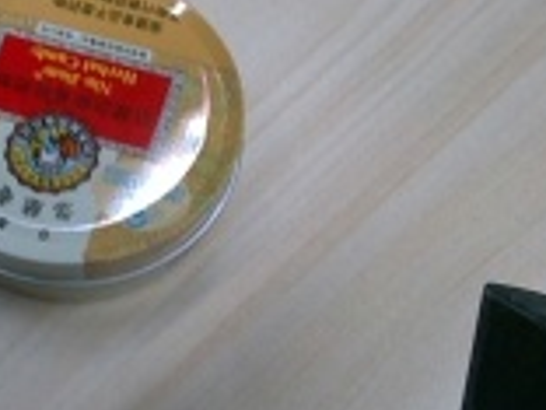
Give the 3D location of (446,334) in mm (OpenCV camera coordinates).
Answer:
(36, 28, 172)

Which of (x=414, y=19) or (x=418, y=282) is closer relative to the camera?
(x=418, y=282)

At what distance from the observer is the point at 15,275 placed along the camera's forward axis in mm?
140

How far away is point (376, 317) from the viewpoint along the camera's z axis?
0.17m

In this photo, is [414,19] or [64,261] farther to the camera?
[414,19]

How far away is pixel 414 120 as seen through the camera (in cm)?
19.4

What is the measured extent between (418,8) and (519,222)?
0.199ft

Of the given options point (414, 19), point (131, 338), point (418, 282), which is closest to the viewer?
point (131, 338)

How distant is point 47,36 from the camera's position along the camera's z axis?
154 mm

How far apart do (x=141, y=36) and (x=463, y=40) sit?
0.09 metres

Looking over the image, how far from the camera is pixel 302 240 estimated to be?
0.17m

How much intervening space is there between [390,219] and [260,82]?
45 mm

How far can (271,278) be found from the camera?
16.8 cm

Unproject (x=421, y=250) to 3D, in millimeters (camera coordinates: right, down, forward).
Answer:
(32, 11, 179)

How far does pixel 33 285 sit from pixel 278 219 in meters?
0.06

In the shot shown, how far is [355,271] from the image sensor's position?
174 millimetres

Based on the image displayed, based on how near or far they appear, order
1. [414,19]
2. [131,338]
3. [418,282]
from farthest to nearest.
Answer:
[414,19] → [418,282] → [131,338]

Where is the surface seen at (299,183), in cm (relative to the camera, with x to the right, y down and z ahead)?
(0.5, -0.4, 18.0)

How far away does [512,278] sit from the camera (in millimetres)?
181

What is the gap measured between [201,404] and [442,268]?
0.06 meters

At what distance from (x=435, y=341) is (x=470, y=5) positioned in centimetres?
9.1

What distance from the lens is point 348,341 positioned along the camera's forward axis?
0.17 m

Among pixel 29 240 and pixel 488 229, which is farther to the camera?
pixel 488 229
